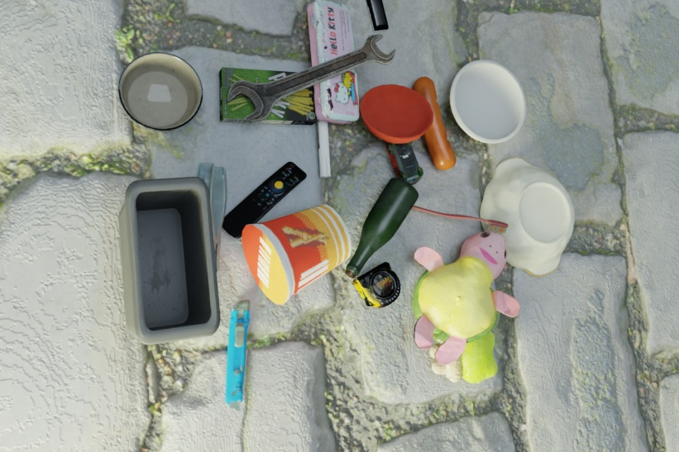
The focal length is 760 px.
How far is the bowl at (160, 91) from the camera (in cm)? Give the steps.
Opposite edges: (118, 91), (203, 91)
True size: about 12.3 cm
Size in pixels = 203 - 118 = 85 px
Depth = focal length * true size / size in pixels = 760 * 12.3 / 85 = 110.0 cm
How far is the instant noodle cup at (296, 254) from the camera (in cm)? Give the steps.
Opposite edges: (248, 269), (350, 241)
True size: about 15.6 cm
Size in pixels = sqrt((350 - 248)^2 + (269 - 241)^2) = 106 px
Depth = focal length * true size / size in pixels = 760 * 15.6 / 106 = 111.8 cm
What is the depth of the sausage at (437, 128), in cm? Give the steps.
Opposite edges: (419, 77), (446, 170)
True size: about 16.4 cm
Size in pixels = sqrt((446 - 419)^2 + (170 - 77)^2) = 97 px
Depth = focal length * true size / size in pixels = 760 * 16.4 / 97 = 128.5 cm
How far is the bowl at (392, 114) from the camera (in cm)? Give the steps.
Opposite edges: (360, 114), (433, 114)
True size: about 12.0 cm
Size in pixels = 433 - 360 = 73 px
Depth = focal length * true size / size in pixels = 760 * 12.0 / 73 = 124.9 cm
